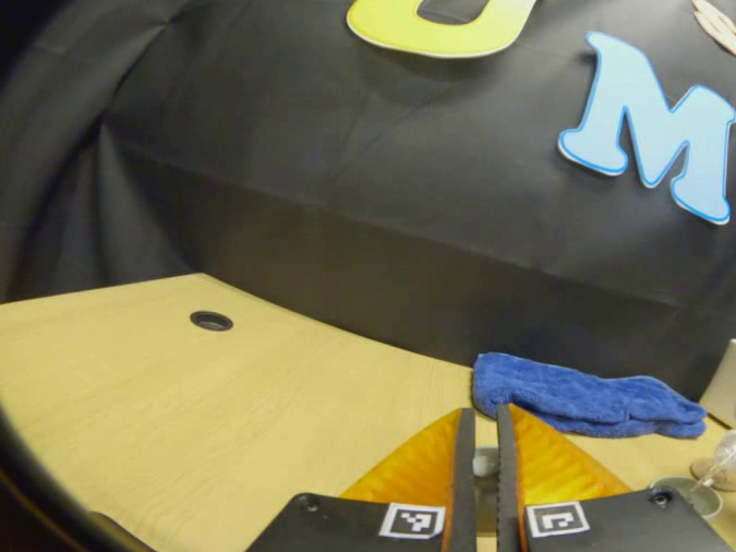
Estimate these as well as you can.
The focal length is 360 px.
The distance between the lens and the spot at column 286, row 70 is 0.478 metres.
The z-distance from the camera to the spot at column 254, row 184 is 0.523 metres.
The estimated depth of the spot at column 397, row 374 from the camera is 0.433 metres.
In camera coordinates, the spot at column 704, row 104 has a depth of 0.350 metres.
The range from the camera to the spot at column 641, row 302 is 0.430 metres.
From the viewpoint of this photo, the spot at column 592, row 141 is 0.421 metres away.
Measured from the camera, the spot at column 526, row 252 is 0.465 metres away.
